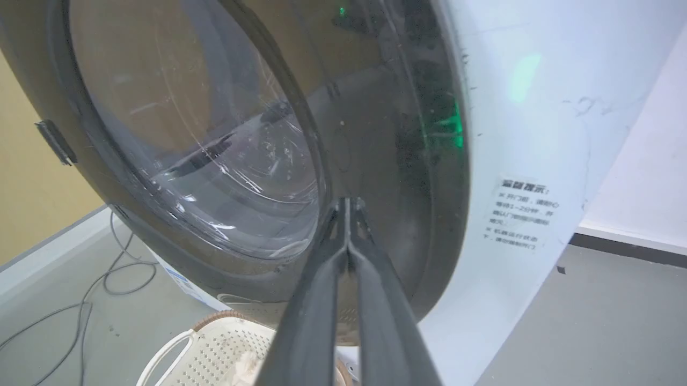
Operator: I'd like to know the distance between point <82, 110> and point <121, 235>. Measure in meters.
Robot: 0.803 m
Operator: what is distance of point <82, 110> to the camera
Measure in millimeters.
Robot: 298 mm
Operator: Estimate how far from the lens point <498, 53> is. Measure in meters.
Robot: 0.118 m
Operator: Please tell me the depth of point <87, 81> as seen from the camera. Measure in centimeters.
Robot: 28.1 cm
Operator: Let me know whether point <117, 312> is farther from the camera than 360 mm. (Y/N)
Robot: Y
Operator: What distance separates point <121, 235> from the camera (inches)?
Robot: 35.5 in
